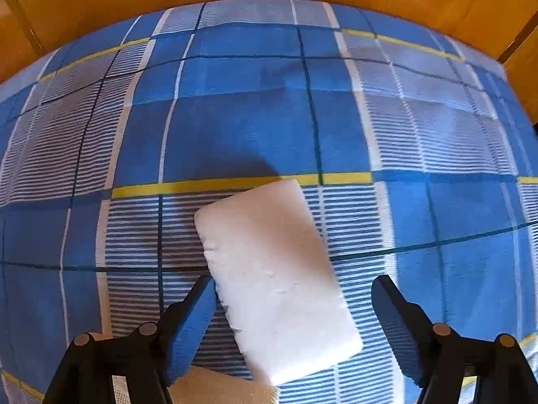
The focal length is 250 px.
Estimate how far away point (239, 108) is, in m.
0.193
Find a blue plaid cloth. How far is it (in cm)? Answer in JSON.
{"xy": [409, 143], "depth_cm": 20.2}
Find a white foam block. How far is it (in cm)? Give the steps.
Location: (280, 293)
Opposite edges: (222, 304), (330, 262)
Apparent span = sqrt((330 - 222)**2 + (304 - 262)**2) = 116 px
Real span ~ 5.5 cm
Distance from the camera = focal length * real span / apparent span = 250 * 5.5 / 116 = 11.9 cm
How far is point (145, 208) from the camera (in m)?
0.159
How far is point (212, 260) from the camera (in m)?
0.114
